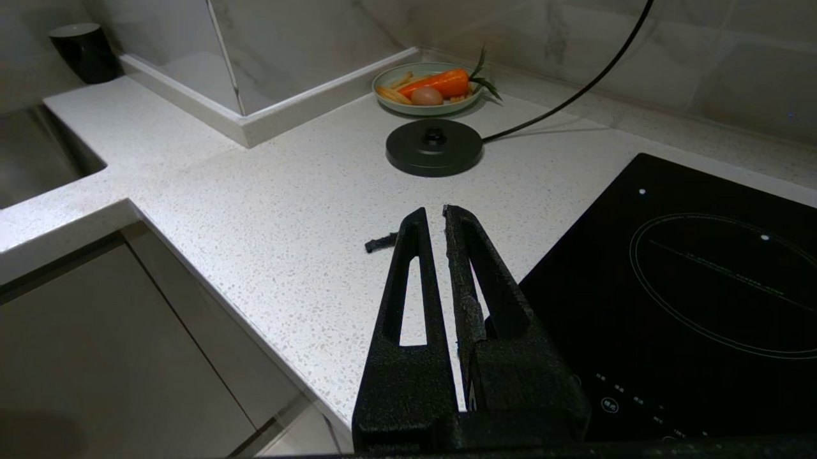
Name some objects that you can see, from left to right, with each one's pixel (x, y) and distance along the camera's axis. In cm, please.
1. metal sink: [39, 154]; 81.2 cm
2. black cup: [85, 48]; 79.2 cm
3. black plastic part: [382, 243]; 45.9 cm
4. green plate: [388, 77]; 76.8 cm
5. brown egg: [427, 95]; 67.2 cm
6. black plastic part: [433, 147]; 58.3 cm
7. orange carrot: [454, 82]; 69.6 cm
8. black induction cooktop: [682, 302]; 38.4 cm

